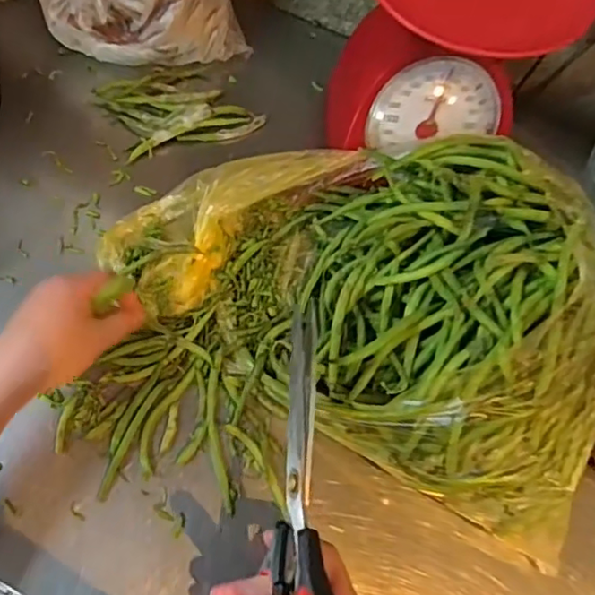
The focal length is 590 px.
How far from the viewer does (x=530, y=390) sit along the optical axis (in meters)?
0.391

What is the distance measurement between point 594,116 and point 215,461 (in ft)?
1.558

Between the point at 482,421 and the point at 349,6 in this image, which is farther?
the point at 349,6

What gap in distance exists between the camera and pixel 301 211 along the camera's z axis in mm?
530

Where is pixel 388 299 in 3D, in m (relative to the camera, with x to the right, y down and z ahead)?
(0.058, 0.002, 0.447)

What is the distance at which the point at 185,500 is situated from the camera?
412 millimetres

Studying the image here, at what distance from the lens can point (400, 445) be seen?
1.357 feet

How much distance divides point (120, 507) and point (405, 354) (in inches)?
8.84

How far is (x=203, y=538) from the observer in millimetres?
405

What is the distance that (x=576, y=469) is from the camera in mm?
425

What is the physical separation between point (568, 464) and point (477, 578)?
11.2cm

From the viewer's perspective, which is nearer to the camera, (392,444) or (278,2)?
(392,444)

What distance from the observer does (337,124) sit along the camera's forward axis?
0.553 m

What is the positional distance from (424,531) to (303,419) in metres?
0.174

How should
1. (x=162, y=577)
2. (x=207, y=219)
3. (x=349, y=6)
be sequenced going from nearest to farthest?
(x=162, y=577)
(x=207, y=219)
(x=349, y=6)

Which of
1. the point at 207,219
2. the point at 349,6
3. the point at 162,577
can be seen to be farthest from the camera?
the point at 349,6

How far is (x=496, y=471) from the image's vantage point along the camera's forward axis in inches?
16.02

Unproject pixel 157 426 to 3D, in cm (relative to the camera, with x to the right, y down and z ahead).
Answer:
(-10.8, 9.7, 42.5)

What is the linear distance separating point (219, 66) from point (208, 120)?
0.087m

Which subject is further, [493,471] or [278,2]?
[278,2]

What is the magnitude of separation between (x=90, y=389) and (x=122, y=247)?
0.121 m

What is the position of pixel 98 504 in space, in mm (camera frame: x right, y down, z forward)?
(-144, 148, 396)

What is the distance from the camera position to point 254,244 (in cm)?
50.2
